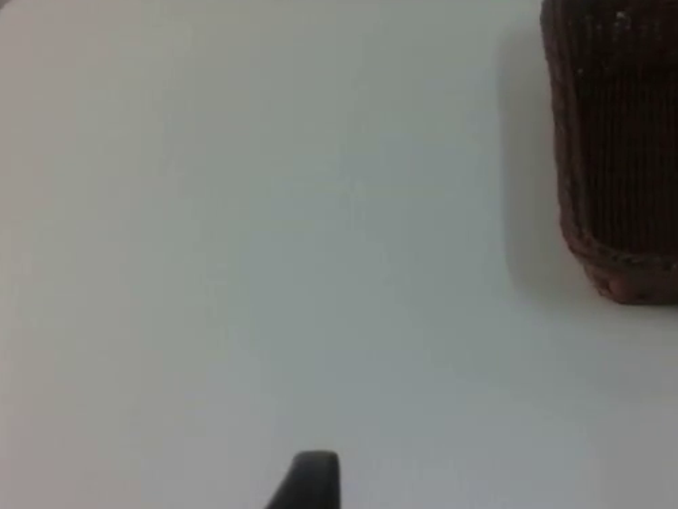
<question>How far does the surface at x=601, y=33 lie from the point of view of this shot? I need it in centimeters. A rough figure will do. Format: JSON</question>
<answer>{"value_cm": 65}</answer>
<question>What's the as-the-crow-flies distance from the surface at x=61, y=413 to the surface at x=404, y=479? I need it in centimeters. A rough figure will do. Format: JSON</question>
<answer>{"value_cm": 20}</answer>
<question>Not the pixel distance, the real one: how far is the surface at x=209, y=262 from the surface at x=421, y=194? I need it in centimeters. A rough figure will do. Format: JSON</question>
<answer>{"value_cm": 16}</answer>
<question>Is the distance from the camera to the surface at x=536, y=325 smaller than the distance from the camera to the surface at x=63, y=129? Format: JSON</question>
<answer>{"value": true}</answer>
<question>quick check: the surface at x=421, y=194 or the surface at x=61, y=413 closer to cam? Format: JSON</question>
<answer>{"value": "surface at x=61, y=413"}</answer>
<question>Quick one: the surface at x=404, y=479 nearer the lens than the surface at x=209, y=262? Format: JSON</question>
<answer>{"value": true}</answer>
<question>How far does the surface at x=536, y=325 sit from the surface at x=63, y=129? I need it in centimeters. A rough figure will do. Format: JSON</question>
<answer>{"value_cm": 38}</answer>
